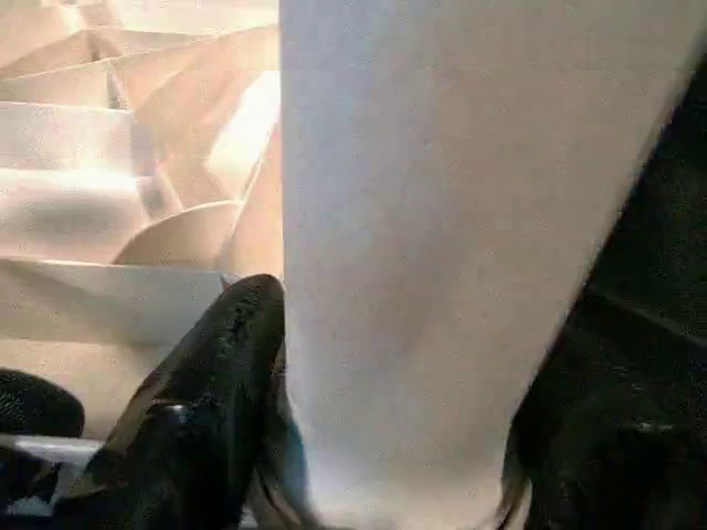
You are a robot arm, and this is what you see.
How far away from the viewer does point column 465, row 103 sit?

4.5 cm.

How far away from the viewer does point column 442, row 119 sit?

4.6 cm.

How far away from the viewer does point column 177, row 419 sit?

6.1 cm.

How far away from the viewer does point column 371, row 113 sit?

4.7 cm.

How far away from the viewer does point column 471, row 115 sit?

4.6 cm.

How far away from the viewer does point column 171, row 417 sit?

6.0 cm.

